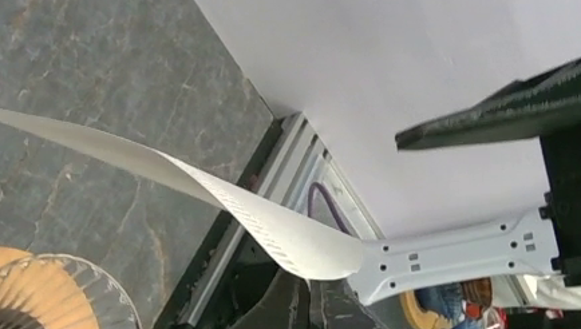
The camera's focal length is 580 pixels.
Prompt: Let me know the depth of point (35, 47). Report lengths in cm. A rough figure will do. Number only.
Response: 52

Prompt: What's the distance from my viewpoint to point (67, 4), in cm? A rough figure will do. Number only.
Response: 56

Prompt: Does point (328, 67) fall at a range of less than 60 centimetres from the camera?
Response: nope

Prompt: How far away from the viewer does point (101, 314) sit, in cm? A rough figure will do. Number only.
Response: 32

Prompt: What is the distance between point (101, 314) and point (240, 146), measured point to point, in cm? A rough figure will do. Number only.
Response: 42

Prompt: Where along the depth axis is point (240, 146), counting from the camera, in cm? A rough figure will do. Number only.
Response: 72

